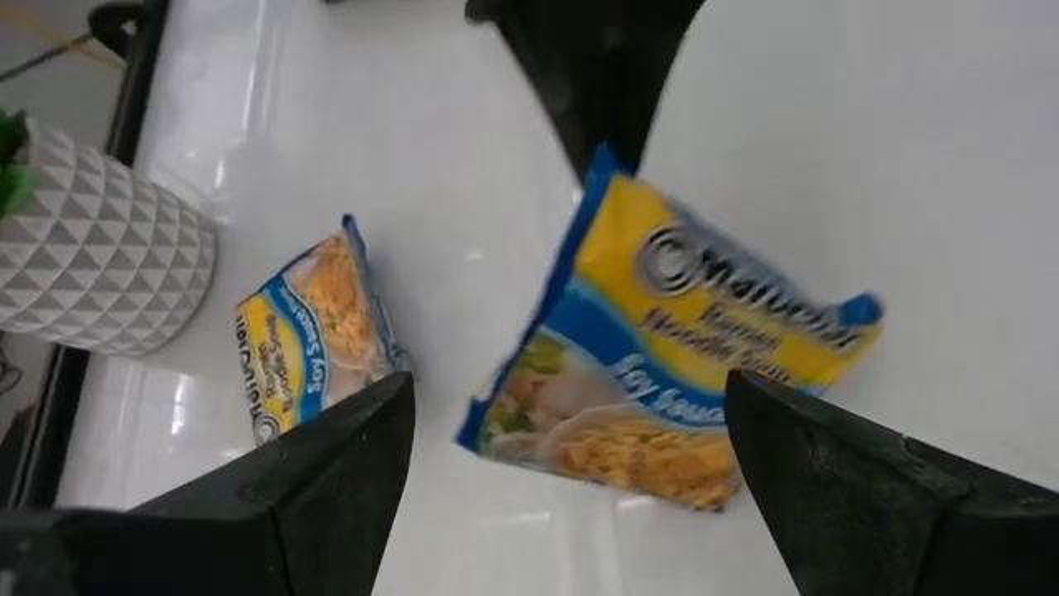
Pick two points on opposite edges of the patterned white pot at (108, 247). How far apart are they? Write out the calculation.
True span ≈ 12.4 cm
Edges: (78, 346), (128, 169)
Span in the image = √((128 - 78)² + (346 - 169)²) = 184 px
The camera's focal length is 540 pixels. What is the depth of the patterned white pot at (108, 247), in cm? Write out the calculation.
Depth = focal length · true span / span in the image = 540 · 12.4 / 184 = 36.4 cm
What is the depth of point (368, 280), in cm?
32.1
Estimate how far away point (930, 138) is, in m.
0.258
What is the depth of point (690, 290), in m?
0.164
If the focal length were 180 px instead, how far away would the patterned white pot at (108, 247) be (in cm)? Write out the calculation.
Depth = focal length · true span / span in the image = 180 · 12.4 / 184 = 12.1 cm
